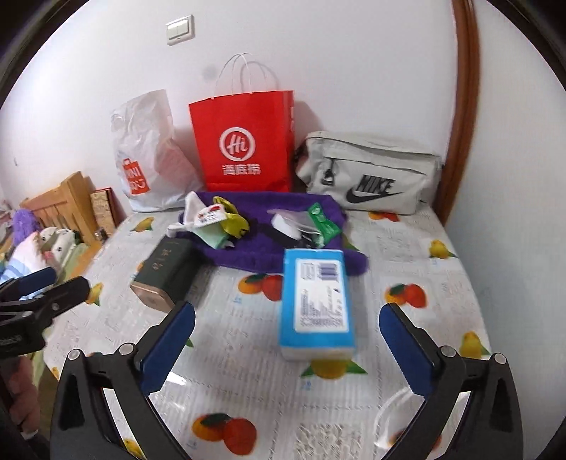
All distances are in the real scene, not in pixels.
The Euclidean distance from the spot at pixel (407, 74) to the spot at pixel (409, 359) measures 64.6 centimetres.
The Euclidean distance from the spot at pixel (265, 56) to the spot at pixel (296, 186) measures 37.5 centimetres.
The Euclidean distance from the spot at pixel (405, 326) to the spot at pixel (195, 400) measures 27.4 centimetres.
Between the spot at pixel (409, 359) and the spot at pixel (195, 400), the nearer to the camera turns out to be the spot at pixel (409, 359).
The range from the camera to the spot at pixel (407, 74) is 38.8 centimetres.
Seen from the camera, the spot at pixel (265, 56) lies at a depth of 40.9 centimetres.
From the viewpoint of this photo, the spot at pixel (405, 326) is 8.1 centimetres away.
Measured from the camera, the farther of the spot at pixel (139, 159) and the spot at pixel (296, 186) is the spot at pixel (296, 186).
